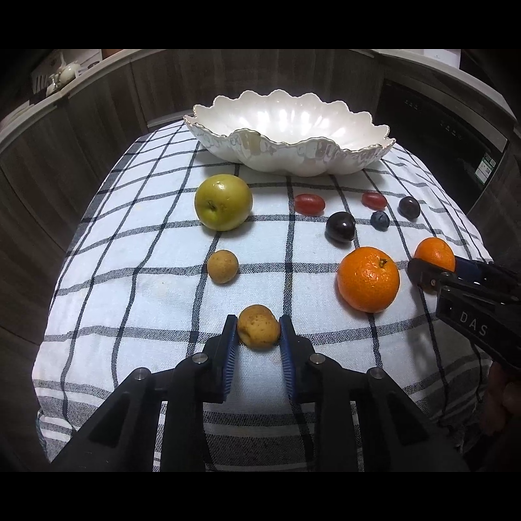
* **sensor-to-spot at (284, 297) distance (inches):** 5.4
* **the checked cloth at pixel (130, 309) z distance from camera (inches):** 5.2
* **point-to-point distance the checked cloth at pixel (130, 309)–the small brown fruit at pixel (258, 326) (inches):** 4.1
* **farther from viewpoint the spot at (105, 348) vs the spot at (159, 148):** spot at (159, 148)
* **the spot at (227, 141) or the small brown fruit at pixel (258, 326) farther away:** spot at (227, 141)
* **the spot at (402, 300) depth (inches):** 5.2
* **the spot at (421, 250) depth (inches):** 5.1
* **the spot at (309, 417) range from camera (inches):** 3.7
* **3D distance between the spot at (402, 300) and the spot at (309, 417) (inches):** 4.5
